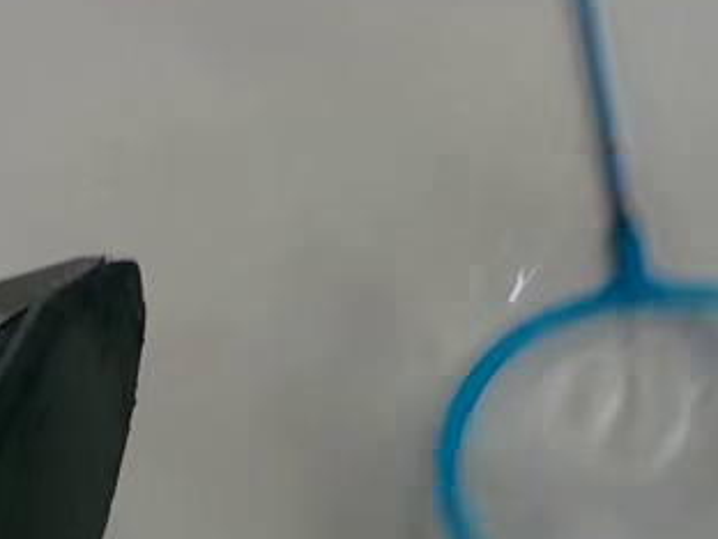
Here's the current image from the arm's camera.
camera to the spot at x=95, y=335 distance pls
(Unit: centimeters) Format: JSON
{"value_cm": 8.5}
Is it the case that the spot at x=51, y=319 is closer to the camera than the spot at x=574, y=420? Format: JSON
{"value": true}
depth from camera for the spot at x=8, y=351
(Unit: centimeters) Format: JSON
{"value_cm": 6.8}
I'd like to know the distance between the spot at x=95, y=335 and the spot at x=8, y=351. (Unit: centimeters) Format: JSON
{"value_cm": 1.7}
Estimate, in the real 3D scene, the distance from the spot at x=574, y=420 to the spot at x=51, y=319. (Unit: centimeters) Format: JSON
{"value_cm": 9.2}
